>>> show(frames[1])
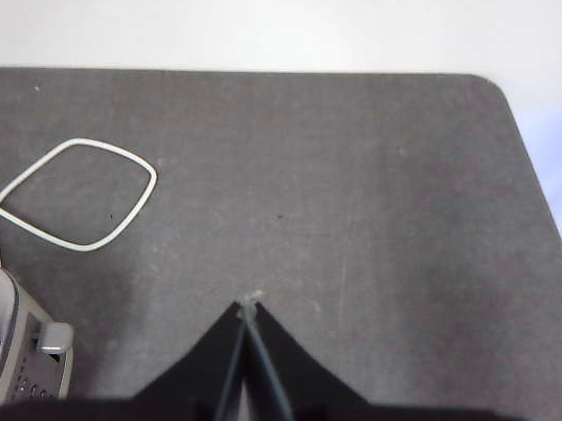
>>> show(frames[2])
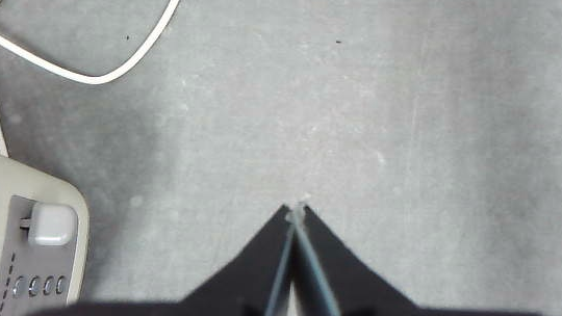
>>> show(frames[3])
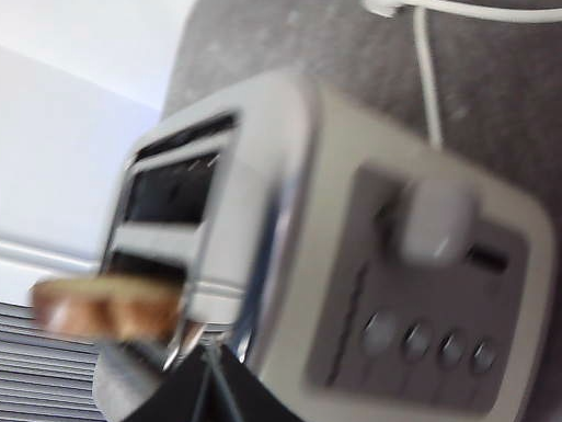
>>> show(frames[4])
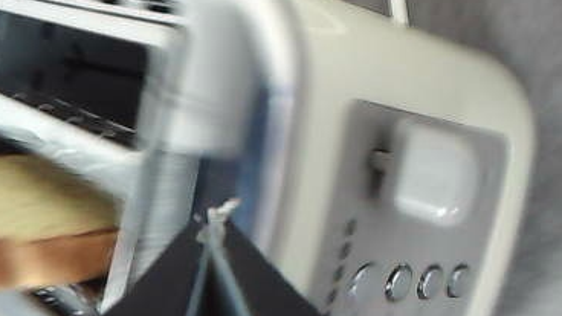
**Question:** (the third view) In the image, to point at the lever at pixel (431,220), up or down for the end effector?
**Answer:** up

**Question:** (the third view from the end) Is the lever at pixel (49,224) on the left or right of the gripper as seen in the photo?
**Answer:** left

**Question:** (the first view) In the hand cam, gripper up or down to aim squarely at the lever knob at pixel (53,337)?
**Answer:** down

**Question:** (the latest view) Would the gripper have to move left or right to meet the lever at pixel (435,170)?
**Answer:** right

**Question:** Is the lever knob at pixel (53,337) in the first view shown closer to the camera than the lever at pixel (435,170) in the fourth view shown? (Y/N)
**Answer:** N.

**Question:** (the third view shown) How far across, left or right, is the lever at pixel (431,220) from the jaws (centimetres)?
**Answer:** 7.5 right

